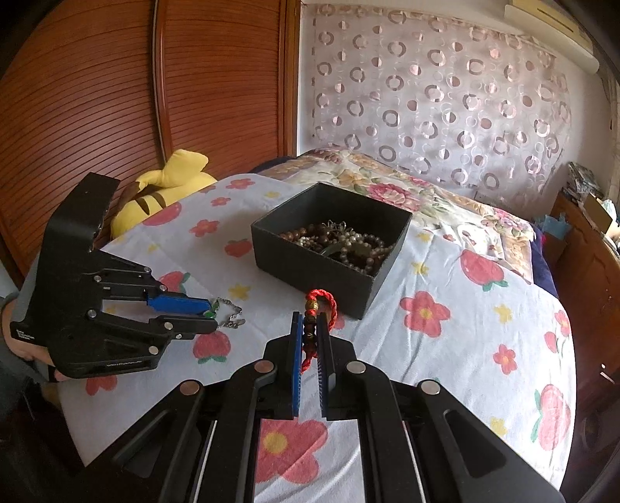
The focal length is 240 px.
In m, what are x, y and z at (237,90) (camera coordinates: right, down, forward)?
(-0.326, -0.732, 0.866)

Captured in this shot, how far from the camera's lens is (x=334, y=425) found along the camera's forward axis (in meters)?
0.136

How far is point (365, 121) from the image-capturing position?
181.9 centimetres

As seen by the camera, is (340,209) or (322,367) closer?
(322,367)

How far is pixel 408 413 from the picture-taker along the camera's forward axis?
0.201 ft

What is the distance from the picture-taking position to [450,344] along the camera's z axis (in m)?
0.186

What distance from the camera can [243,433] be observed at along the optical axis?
4.8cm

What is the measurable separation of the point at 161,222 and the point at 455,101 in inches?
78.93

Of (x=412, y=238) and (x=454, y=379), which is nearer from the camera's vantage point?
(x=454, y=379)

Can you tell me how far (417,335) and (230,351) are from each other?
0.167 metres

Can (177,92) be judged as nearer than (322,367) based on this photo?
No

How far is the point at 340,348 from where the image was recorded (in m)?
0.091

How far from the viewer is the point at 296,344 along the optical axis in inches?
3.66

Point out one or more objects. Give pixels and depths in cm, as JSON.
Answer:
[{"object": "yellow plush toy", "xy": [162, 193], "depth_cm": 61.2}]

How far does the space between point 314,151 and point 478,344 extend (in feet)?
4.484

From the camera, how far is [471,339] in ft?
0.615

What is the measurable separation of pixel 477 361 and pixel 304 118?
7.806ft

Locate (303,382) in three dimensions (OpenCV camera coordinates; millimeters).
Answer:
(-5, 100, 164)
